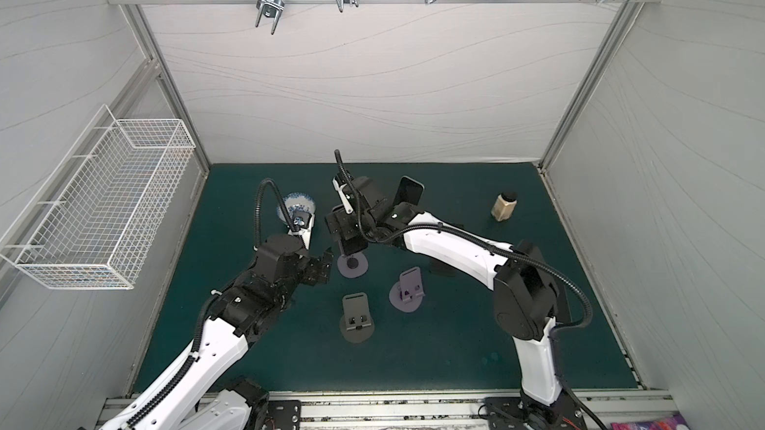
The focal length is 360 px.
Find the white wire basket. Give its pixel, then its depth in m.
(94, 223), 0.694 m
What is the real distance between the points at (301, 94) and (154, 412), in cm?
85.0
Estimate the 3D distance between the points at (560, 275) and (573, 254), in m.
0.65
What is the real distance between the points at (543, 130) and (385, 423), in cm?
97.8
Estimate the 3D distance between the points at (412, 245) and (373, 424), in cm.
41.8
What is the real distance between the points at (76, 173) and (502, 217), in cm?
104.5
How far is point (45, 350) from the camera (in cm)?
63.3
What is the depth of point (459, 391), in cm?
79.5
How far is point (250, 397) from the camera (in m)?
0.65
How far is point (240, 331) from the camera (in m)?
0.51
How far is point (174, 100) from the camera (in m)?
1.04
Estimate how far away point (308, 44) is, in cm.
93.7
